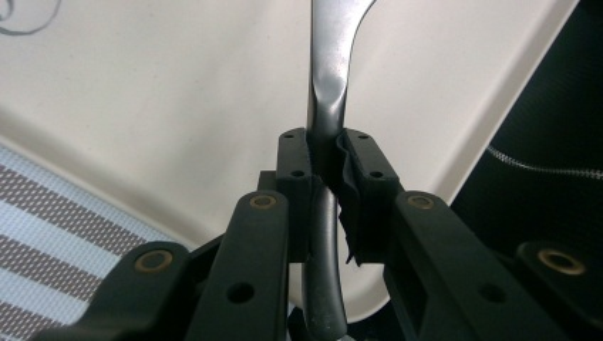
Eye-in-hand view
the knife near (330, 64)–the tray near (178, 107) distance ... 7.1 cm.
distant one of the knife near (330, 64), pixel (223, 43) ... Pixel (223, 43).
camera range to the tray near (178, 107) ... 13.1 cm.
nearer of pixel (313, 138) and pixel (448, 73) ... Pixel (313, 138).
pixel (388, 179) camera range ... 8.0 cm.
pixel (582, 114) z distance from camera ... 20.0 cm.
